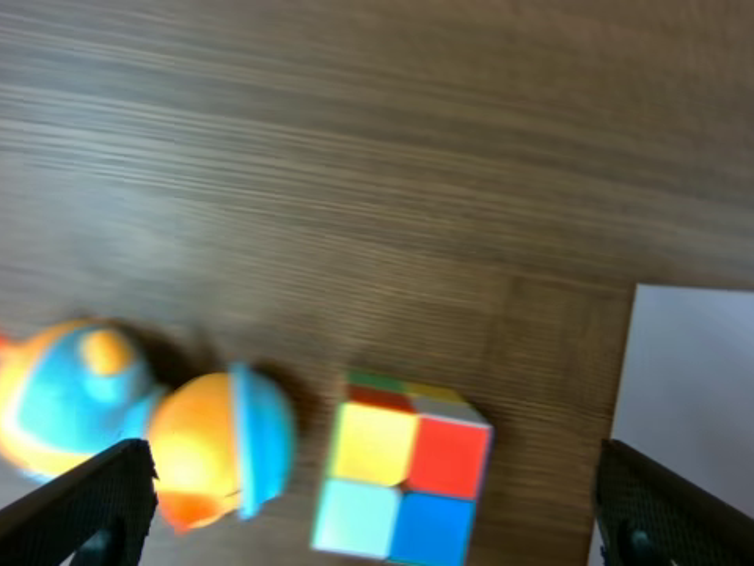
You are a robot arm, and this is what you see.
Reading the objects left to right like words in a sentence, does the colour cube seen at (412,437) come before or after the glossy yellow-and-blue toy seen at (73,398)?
after
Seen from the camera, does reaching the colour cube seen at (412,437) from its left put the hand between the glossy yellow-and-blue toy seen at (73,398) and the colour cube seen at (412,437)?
yes
